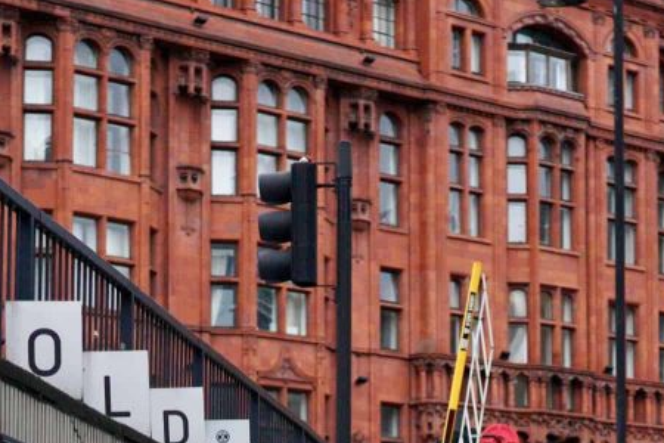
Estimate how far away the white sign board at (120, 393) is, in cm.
1125.8
